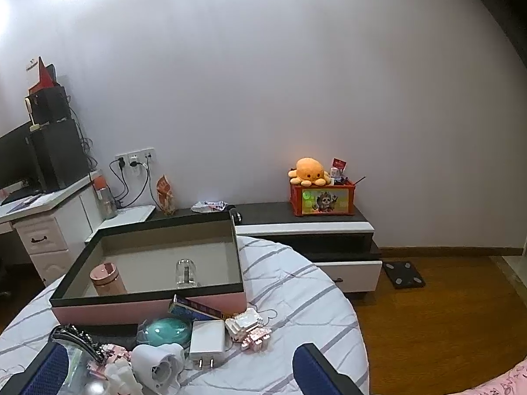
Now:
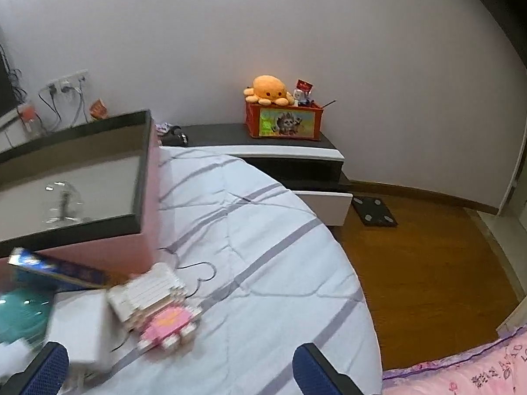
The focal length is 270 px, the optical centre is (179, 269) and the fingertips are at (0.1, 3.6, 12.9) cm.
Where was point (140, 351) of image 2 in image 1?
[242, 349]
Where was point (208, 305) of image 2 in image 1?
[274, 329]
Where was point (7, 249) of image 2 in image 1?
[155, 296]
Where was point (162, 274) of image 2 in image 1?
[252, 313]
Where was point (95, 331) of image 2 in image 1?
[221, 338]
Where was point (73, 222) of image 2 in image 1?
[194, 284]
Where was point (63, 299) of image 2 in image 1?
[199, 324]
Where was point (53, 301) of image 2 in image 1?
[192, 325]
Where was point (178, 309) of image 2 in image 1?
[261, 329]
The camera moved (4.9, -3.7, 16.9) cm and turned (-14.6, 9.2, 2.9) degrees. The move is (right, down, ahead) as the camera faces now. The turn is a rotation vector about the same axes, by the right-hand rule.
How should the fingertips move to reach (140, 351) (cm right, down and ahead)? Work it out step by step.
In image 1: (242, 349)
Lens distortion: small
Without the rotation = (242, 349) rotated by (14.6, -9.2, -2.9) degrees = (198, 275)
Parallax in y = 275 - 351 = -76 px
Pixels from centre = 275 - 269 = 6 px
Depth = (focal length * move down - pixels from centre * move ahead) / parallax = (270 * (-3.7) - 6 * 16.9) / (-76) = (-999 - 101.4) / (-76) = -1100.4 / (-76) = 14.5 cm
Right of the camera = (x - centre x) * depth / focal length = (140 - 179) * 14.5 / 270 = -2.1 cm
Down from the camera = (y - centre y) * depth / focal length = (351 - 269) * 14.5 / 270 = 4.4 cm
Offset = (right, down, depth) - fingertips = (-2.1, 4.4, 14.5) - (0.1, 3.6, 12.9) = (-2.2, 0.8, 1.6) cm
Would the fingertips close on that exact spot? maybe
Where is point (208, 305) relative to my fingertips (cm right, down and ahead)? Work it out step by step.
In image 1: (274, 329)
Lens distortion: too large to triangulate
Depth by eye: about 17.3 cm
Right of the camera = (x - centre x) * depth / focal length = (208 - 179) * 17.3 / 270 = 1.9 cm
Down from the camera = (y - centre y) * depth / focal length = (305 - 269) * 17.3 / 270 = 2.3 cm
Offset = (right, down, depth) - fingertips = (1.9, 2.3, 17.3) - (0.1, 3.6, 12.9) = (1.8, -1.3, 4.4) cm
Would the fingertips close on that exact spot? no
